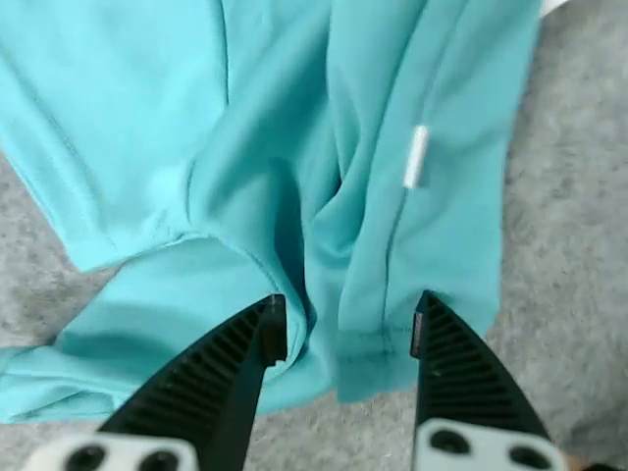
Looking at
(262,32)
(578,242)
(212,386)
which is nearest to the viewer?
(212,386)

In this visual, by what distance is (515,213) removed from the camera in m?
0.168

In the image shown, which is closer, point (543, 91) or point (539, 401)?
point (543, 91)

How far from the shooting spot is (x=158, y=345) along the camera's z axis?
0.527ft

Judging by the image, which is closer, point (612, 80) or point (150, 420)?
point (150, 420)

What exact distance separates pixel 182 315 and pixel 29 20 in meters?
0.110

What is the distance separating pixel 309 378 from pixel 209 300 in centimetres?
4.5

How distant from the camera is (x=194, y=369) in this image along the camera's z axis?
9.7 centimetres

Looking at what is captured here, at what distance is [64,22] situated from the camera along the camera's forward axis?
0.146m

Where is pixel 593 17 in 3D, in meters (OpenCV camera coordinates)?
(0.100, -0.075, 0.154)

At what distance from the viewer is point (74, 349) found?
0.163 metres

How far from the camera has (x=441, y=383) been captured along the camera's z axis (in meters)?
0.091

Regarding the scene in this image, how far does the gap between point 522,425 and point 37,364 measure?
151 mm

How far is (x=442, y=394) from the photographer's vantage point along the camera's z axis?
0.287 feet

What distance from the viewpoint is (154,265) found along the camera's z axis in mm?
159

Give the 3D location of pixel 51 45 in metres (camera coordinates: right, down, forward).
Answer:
(-0.083, -0.062, 0.148)

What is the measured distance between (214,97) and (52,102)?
2.16 inches

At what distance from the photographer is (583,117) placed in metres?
0.161

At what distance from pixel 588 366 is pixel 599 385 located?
0.42 inches

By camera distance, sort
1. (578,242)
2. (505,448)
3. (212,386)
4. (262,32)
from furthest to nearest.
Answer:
(578,242)
(262,32)
(212,386)
(505,448)

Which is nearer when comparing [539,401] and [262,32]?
[262,32]

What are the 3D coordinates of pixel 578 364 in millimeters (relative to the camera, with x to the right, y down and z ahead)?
(112, 54, 182)

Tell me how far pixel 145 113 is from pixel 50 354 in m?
0.091
